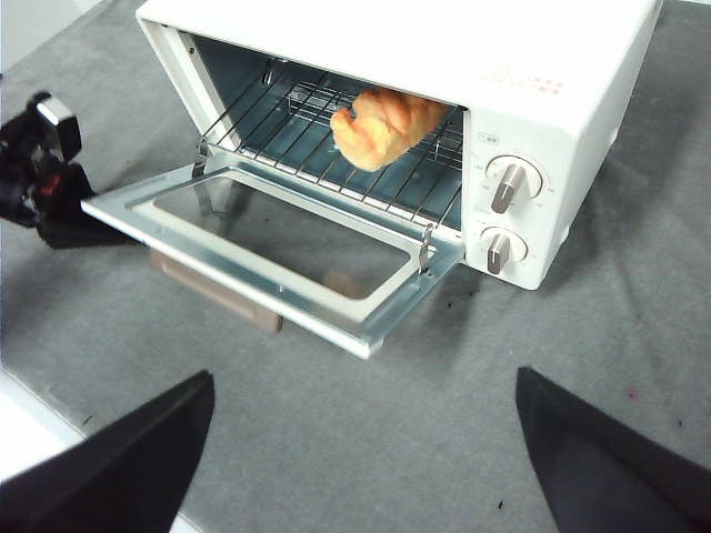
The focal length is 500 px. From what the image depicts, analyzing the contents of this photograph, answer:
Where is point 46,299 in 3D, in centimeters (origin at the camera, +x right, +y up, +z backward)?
(-32.9, -3.5, -52.1)

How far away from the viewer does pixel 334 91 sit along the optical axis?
58.0 centimetres

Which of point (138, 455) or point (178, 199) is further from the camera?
point (178, 199)

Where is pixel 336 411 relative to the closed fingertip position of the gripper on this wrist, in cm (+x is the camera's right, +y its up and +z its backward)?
(-2.4, -9.1, -28.9)

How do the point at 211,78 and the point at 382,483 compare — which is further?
the point at 211,78

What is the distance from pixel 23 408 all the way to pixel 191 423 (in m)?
0.452

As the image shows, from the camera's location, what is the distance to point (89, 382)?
0.460 m

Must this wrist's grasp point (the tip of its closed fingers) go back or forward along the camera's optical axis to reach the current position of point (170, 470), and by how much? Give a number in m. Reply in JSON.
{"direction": "back", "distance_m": 0.023}

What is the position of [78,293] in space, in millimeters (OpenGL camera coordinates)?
(-295, -30, -519)

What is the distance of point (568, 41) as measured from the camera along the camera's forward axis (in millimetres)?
310

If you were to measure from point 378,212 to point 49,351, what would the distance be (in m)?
0.343

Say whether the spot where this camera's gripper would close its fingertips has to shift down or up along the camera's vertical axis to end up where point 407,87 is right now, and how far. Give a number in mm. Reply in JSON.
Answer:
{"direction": "up", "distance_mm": 142}

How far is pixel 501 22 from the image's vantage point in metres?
0.330

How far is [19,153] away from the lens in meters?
0.428

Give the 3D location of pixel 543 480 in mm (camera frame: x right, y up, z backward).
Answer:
(38, -46, -107)

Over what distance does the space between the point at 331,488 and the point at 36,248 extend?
0.432m

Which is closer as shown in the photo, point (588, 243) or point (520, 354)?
point (520, 354)

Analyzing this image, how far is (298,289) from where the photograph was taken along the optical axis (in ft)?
1.207

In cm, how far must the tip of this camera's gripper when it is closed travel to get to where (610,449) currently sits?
5.7

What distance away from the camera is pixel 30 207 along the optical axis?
0.443 meters

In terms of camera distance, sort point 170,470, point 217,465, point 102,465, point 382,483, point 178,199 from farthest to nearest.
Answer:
1. point 178,199
2. point 217,465
3. point 382,483
4. point 170,470
5. point 102,465

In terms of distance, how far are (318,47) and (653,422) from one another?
1.195ft

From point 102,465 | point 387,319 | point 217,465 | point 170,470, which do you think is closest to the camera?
point 102,465

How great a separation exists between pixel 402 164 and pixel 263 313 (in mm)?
220

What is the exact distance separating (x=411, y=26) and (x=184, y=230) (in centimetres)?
23.9

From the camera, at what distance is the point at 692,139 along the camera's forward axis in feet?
1.682

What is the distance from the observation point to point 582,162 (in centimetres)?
32.4
